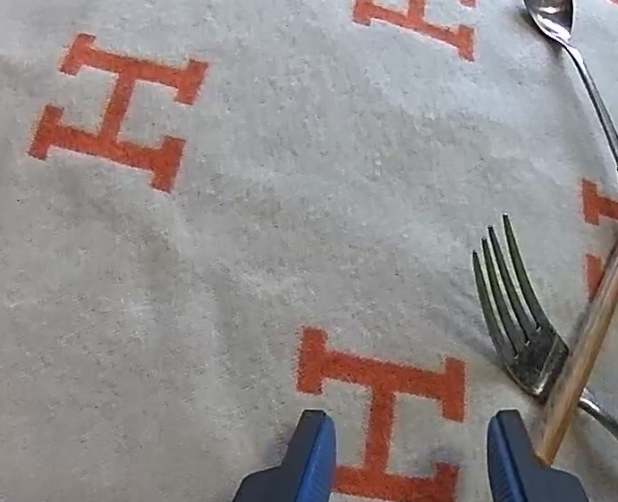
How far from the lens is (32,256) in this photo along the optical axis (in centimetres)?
13.2

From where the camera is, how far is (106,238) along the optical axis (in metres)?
0.137

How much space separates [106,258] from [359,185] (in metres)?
0.072

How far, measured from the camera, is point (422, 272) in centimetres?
14.9

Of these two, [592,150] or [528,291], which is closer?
[528,291]

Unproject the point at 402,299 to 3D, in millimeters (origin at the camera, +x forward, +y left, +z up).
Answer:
(145, -25, -13)

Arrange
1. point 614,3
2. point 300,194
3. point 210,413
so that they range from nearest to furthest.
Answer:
1. point 210,413
2. point 300,194
3. point 614,3

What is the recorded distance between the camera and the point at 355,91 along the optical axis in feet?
0.540

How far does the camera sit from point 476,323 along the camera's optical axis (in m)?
0.146

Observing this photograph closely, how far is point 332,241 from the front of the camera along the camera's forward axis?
0.483 feet

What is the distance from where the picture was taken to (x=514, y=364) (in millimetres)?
142

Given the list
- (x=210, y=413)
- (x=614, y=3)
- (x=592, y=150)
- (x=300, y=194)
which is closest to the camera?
(x=210, y=413)

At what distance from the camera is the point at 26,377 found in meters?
0.122

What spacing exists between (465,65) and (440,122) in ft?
0.094

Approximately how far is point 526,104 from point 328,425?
0.129 meters

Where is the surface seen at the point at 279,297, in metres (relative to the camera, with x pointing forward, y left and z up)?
(0.140, 0.008, -0.012)

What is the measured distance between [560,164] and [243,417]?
0.424 ft

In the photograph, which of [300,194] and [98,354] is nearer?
[98,354]

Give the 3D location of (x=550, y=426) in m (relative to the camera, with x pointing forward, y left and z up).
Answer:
(0.132, -0.063, -0.047)

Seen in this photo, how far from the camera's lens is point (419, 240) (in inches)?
5.96

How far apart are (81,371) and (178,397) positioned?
2.5 centimetres

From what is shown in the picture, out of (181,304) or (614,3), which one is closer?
(181,304)
